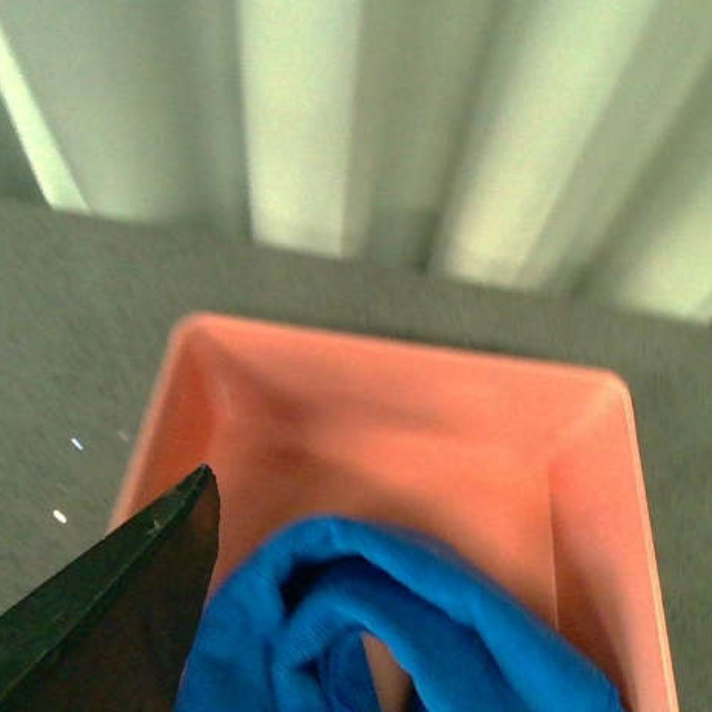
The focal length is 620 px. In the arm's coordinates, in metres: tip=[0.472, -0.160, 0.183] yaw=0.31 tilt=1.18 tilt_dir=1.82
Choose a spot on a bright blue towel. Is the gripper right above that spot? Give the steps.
Bright blue towel: pixel (382, 618)
Going straight down, the gripper lands at: (349, 695)
Gap right in the picture ≈ 0.010 m
Gap up in the picture ≈ 0.024 m
Picture right, in the arm's axes = (cos(yaw), sin(yaw)) = (cos(0.31), sin(0.31)) = (0.952, 0.305)
Picture up, in the arm's axes = (-sin(yaw), cos(yaw)) = (-0.305, 0.952)
Move = gap right · picture right + gap up · picture up = 0.010 · (0.952, 0.305) + 0.024 · (-0.305, 0.952) = (0.002, 0.026) m
Target = tip + move = (0.472, -0.160) + (0.002, 0.026) = (0.474, -0.134) m
Length of the move = √(0.002² + 0.026²) = 0.026 m
Lined up (within 0.02 m)? 0.026 ≥ 0.02, so no
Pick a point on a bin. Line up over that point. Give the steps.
Bin: pixel (429, 419)
Going straight down, the gripper lands at: (349, 695)
Gap right in the picture ≈ 0.041 m
Gap up in the picture ≈ 0.161 m
Picture right, in the arm's axes = (cos(yaw), sin(yaw)) = (cos(0.31), sin(0.31)) = (0.952, 0.305)
Picture up, in the arm's axes = (-sin(yaw), cos(yaw)) = (-0.305, 0.952)
Move = gap right · picture right + gap up · picture up = 0.041 · (0.952, 0.305) + 0.161 · (-0.305, 0.952) = (-0.010, 0.166) m
Target = tip + move = (0.472, -0.160) + (-0.010, 0.166) = (0.462, 0.006) m
Length of the move = √((-0.010)² + 0.166²) = 0.166 m
Lined up before the move (within 0.02 m)? 0.166 ≥ 0.02, so no
